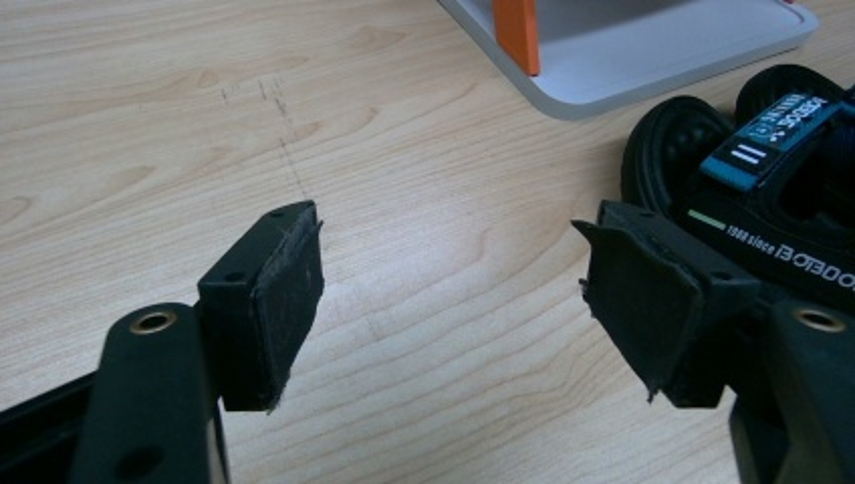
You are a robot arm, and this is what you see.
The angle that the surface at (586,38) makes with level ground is 1°.
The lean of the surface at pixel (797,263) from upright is 18°.
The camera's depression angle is 57°.
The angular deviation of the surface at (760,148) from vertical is 70°.
